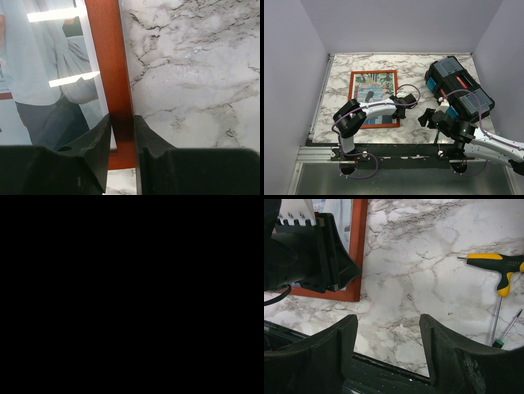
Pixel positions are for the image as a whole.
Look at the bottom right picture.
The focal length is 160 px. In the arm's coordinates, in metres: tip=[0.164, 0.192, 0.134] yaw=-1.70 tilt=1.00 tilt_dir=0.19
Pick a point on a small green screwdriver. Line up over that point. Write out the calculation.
Small green screwdriver: at (507, 331)
Going straight down, the gripper lands at: (424, 313)
Gap right in the picture ~ 0.113 m
Gap up in the picture ~ -0.024 m
Picture right, in the arm's axes = (cos(yaw), sin(yaw)) = (cos(-1.70), sin(-1.70)) = (-0.129, -0.992)
Picture up, in the arm's axes = (-sin(yaw), cos(yaw)) = (0.992, -0.129)
Move = gap right * picture right + gap up * picture up = 0.113 * (-0.129, -0.992) + (-0.024) * (0.992, -0.129) = (-0.038, -0.109) m
Target = tip + move = (0.164, 0.192) + (-0.038, -0.109) = (0.126, 0.083) m
Length of the move = sqrt((-0.038)**2 + (-0.109)**2) = 0.115 m
Already lined up (within 0.02 m)? 0.115 >= 0.02, so no
